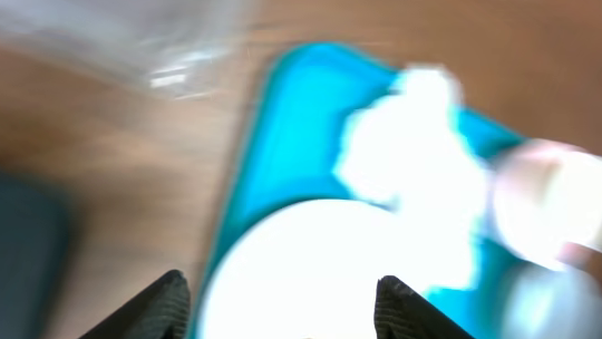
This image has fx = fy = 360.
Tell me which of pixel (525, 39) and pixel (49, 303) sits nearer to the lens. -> pixel (49, 303)
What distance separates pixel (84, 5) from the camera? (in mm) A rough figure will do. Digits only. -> 212
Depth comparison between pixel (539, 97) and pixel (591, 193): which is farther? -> pixel (539, 97)
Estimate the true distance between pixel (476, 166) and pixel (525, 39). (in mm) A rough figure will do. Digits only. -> 156
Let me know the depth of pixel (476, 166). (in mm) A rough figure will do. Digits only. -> 364
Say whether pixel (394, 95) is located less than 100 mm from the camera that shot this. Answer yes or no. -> no
